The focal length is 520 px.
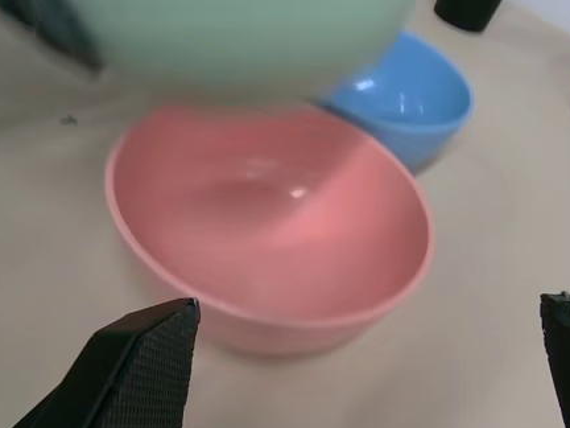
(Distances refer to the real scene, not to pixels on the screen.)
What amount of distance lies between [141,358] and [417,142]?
0.24m

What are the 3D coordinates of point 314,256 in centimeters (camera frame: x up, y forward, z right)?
(-2.2, 26.7, 1.5)

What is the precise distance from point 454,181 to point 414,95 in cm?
7.3

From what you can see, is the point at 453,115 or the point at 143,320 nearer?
the point at 143,320

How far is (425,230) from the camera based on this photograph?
9.26 inches

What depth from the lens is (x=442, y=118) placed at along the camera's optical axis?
359 mm

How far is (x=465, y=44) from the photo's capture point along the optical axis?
530 mm

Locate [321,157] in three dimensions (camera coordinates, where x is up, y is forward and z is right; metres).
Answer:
(0.030, 0.287, 0.020)

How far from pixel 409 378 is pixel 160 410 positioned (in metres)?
0.17

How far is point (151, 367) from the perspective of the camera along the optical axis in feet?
0.25

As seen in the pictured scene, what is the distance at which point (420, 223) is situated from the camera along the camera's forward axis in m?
0.24

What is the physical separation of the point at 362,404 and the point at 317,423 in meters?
0.02

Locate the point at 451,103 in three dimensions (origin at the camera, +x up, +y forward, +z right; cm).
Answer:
(7.7, 36.1, 11.6)

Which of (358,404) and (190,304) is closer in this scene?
(190,304)

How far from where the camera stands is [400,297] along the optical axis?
0.20m

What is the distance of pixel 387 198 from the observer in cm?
26.7

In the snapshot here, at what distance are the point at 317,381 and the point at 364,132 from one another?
0.13 m

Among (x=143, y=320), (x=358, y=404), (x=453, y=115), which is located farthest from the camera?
(x=453, y=115)

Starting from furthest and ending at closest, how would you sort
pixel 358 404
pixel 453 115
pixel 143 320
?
pixel 453 115
pixel 358 404
pixel 143 320

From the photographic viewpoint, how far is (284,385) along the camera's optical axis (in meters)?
0.21

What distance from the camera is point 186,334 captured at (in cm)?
9.4

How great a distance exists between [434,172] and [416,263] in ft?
0.46

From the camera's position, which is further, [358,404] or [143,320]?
[358,404]
